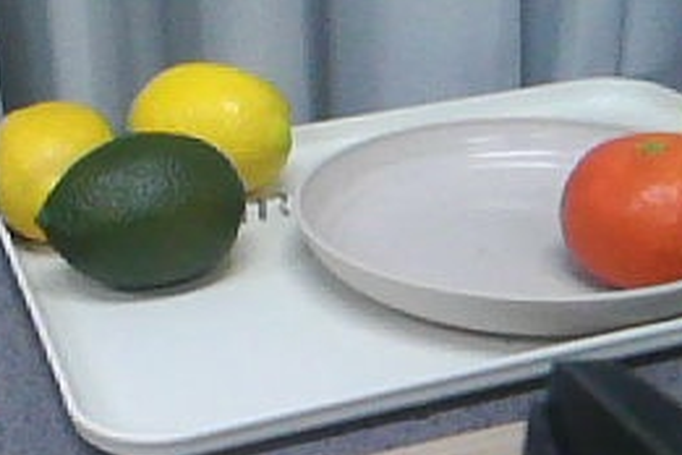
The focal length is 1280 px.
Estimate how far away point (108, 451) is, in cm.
42.6
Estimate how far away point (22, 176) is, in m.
0.573
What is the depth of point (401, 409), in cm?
44.3
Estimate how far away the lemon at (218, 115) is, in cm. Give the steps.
Actual span ≈ 7.6 cm
Opposite edges: (151, 79), (287, 152)
Apparent span = √((287 - 151)² + (152 - 79)²) = 154 px
Distance = focal length · actual span / apparent span = 1280 · 7.6 / 154 = 63.2 cm
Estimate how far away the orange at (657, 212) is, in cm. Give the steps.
Actual span ≈ 6.0 cm
Opposite edges: (657, 134), (657, 283)
Apparent span = 283 - 134 = 149 px
Distance = focal length · actual span / apparent span = 1280 · 6.0 / 149 = 51.5 cm
